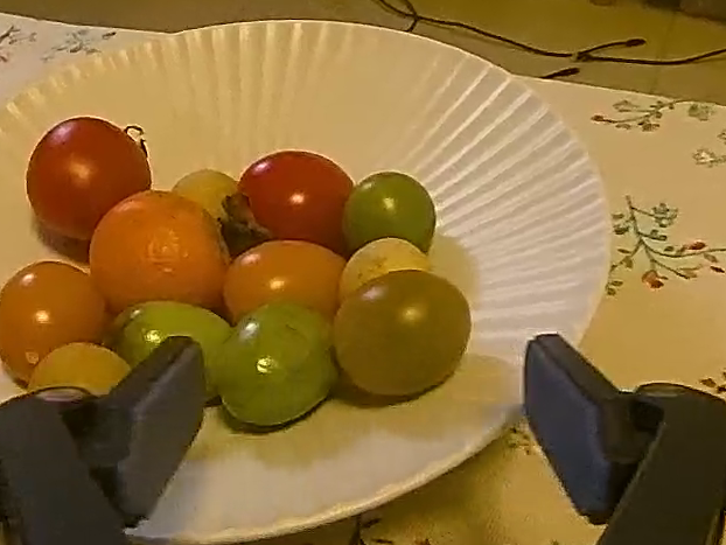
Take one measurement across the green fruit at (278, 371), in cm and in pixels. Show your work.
Actual size ≈ 2.7 cm
Opposite edges: (247, 314), (302, 416)
Size in the image = sqrt((302 - 247)^2 + (416 - 314)^2) = 116 px
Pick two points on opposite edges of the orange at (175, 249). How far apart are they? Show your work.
Actual size ≈ 3.7 cm
Opposite edges: (88, 253), (224, 248)
Size in the image = sqrt((224 - 88)^2 + (253 - 248)^2) = 136 px
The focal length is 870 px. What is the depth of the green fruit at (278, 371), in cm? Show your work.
Depth = focal length * actual size / size in the image = 870 * 2.7 / 116 = 20.2 cm
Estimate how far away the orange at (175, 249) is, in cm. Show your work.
Depth = focal length * actual size / size in the image = 870 * 3.7 / 136 = 23.7 cm
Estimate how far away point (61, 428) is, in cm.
9.0
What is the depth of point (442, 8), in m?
1.158
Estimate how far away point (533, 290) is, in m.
0.210
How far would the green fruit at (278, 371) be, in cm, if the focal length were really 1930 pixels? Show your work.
Depth = focal length * actual size / size in the image = 1930 * 2.7 / 116 = 44.9 cm
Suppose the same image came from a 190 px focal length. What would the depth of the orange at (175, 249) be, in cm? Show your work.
Depth = focal length * actual size / size in the image = 190 * 3.7 / 136 = 5.2 cm
